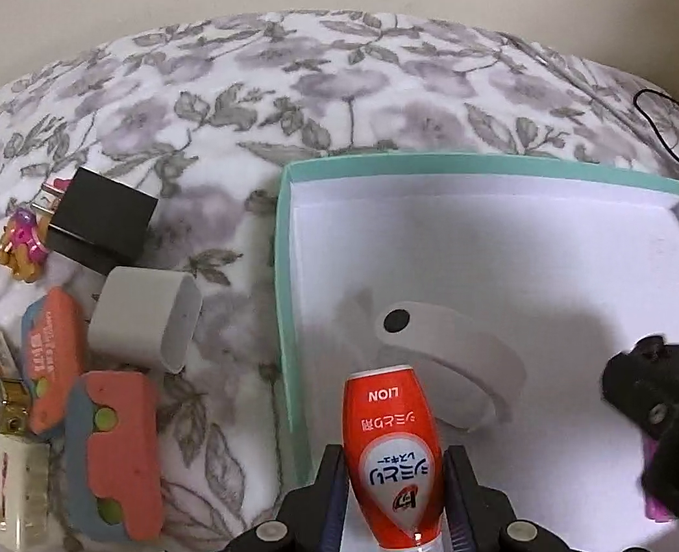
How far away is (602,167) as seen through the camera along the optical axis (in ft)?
0.65

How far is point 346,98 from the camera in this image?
0.853ft

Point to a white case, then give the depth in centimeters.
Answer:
[147, 318], 15.1 centimeters

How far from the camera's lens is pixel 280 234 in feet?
0.54

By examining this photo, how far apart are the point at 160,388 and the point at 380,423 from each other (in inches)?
4.36

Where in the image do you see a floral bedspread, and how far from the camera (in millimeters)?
(328, 78), 275 millimeters

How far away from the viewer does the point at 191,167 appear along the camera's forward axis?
0.22m

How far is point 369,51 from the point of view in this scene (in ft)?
0.98

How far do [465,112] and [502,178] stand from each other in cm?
8.2

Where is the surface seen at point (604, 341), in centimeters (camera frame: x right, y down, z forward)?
(13.4, 2.8, 16.9)

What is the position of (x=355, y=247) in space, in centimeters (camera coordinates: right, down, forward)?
(0.7, -1.4, 19.3)

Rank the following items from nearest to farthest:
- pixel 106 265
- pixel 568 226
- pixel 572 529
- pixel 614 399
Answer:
pixel 614 399, pixel 572 529, pixel 106 265, pixel 568 226

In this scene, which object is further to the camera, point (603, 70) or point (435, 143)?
point (603, 70)

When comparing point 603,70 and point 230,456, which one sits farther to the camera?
point 603,70

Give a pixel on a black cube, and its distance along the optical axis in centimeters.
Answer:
(101,221), 16.7 centimeters

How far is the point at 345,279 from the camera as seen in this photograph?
7.25 inches

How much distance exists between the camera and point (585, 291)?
0.18 m

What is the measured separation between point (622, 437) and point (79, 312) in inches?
10.85

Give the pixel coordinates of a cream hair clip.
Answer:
[13, 494]

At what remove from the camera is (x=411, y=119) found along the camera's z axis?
248 millimetres

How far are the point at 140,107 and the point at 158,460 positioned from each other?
25.8 centimetres
